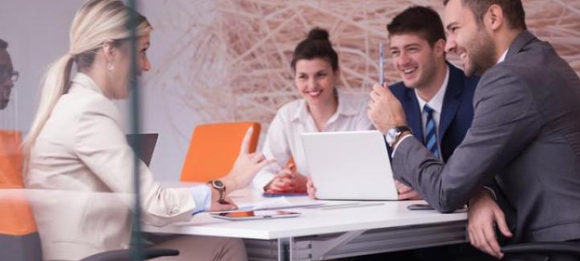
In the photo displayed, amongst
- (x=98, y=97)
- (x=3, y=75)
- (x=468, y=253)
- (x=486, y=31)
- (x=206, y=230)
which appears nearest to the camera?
(x=98, y=97)

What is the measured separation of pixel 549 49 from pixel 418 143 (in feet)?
1.50

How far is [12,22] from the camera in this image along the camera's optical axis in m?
0.95

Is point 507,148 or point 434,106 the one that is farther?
point 434,106

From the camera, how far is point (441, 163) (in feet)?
7.94

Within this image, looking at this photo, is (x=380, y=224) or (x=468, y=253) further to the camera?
(x=468, y=253)

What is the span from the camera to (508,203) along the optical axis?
7.83 ft

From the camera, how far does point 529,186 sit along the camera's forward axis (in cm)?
222

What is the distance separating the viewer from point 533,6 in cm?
429

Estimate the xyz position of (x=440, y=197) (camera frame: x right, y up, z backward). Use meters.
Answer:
(0.41, -0.19, -2.34)

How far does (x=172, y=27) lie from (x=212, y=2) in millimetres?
4958

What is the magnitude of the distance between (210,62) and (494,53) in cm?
361

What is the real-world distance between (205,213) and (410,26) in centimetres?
158

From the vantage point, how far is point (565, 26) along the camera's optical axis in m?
4.20

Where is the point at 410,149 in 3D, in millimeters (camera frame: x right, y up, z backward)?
(351, -55, -2478)

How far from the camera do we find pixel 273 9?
18.4 feet

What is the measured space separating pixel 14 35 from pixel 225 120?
4967 mm

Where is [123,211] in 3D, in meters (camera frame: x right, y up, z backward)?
(-0.16, -0.08, -0.81)

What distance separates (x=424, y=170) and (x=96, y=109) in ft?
5.50

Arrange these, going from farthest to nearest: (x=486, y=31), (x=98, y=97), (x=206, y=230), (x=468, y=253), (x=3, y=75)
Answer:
(x=468, y=253) → (x=486, y=31) → (x=206, y=230) → (x=3, y=75) → (x=98, y=97)

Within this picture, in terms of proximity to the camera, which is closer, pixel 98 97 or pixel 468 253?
pixel 98 97

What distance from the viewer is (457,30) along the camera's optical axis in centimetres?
259

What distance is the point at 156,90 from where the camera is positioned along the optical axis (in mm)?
800
